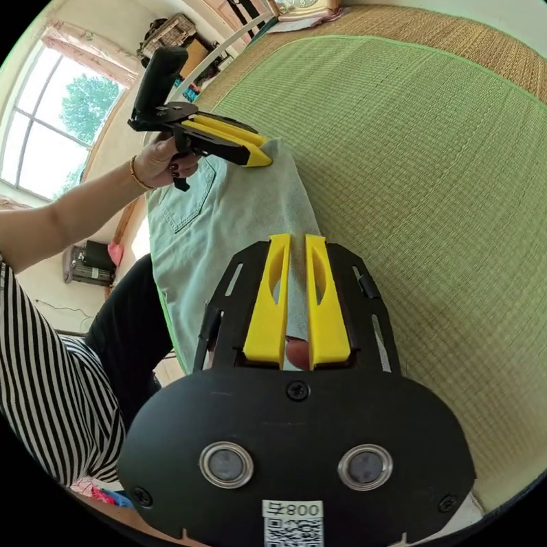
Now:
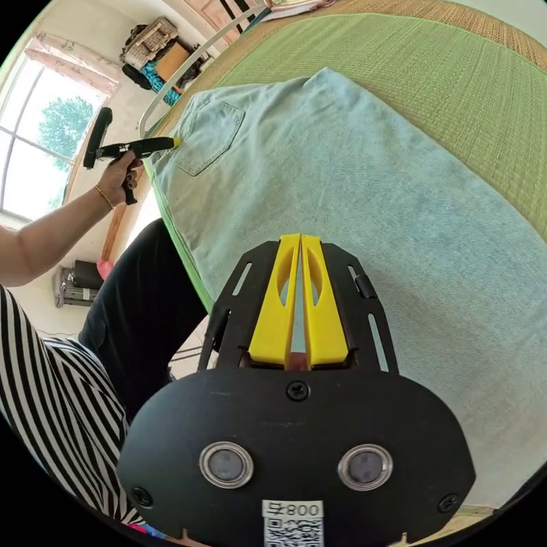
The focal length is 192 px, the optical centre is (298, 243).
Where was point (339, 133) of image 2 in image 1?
hidden
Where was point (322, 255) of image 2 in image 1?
moved
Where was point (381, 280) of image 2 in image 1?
hidden
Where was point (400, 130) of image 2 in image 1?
hidden
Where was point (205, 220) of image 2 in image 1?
[175, 284]
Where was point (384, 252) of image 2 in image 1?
hidden
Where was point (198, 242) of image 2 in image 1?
[171, 301]
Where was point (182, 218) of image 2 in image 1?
[161, 274]
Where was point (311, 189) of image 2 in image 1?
hidden
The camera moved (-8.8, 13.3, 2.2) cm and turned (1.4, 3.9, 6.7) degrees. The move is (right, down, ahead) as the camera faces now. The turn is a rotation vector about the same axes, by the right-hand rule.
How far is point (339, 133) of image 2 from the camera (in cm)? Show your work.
Match in image 1: hidden, so can't triangulate
Depth by eye ≈ 18.6 cm
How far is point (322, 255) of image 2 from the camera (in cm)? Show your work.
Match in image 1: it moved, so can't triangulate
Depth by eye ≈ 10.1 cm
